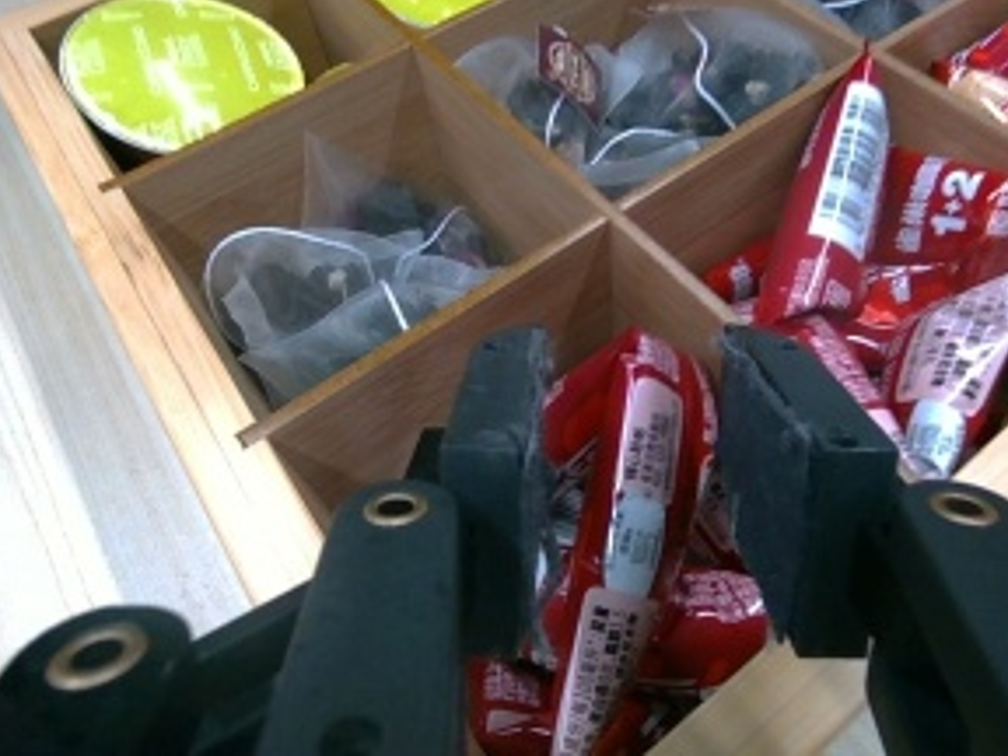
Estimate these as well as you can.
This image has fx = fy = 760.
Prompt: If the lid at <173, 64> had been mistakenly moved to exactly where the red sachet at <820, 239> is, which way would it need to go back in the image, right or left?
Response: left

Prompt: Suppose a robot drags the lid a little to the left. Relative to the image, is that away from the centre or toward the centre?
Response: away from the centre

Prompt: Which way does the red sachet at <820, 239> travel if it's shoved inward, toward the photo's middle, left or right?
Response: left

